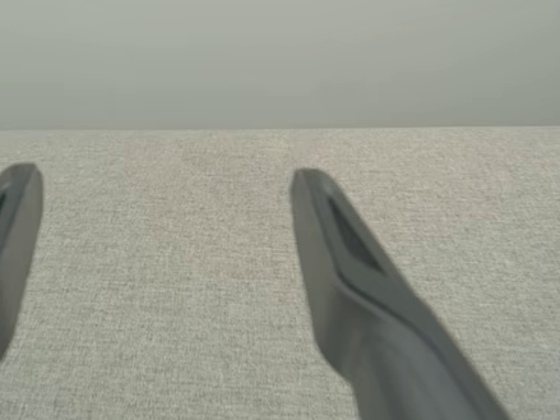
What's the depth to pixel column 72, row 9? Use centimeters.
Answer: Around 59.9 centimeters.
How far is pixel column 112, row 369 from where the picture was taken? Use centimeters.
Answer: Around 26.0 centimeters.
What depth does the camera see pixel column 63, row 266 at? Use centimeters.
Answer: Around 30.7 centimeters.
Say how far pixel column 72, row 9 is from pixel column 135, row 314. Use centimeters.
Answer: Around 42.8 centimeters.
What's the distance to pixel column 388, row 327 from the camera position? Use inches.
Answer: Around 3.2 inches.
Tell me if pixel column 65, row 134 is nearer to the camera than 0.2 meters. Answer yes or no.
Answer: No.
